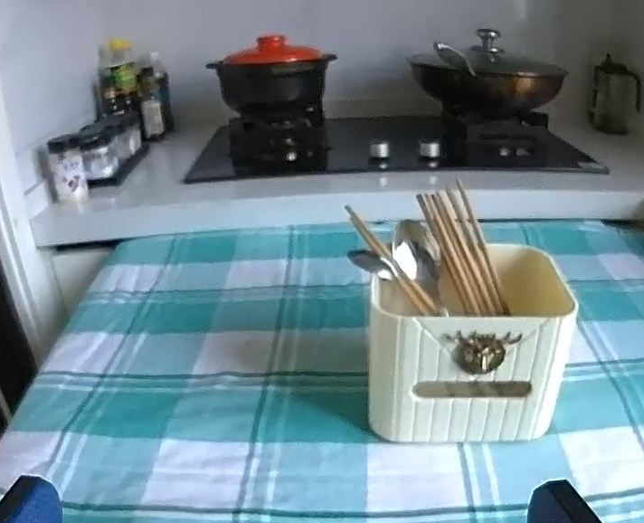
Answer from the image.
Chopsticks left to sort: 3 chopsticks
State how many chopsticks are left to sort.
3 chopsticks
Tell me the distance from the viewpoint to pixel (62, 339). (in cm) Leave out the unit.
61.5
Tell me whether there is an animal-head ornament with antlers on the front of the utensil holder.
Yes, there is one.
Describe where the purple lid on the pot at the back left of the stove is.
That pot's lid is orange-red, not purple.
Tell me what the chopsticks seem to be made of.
The chopsticks seem to be made of wood.
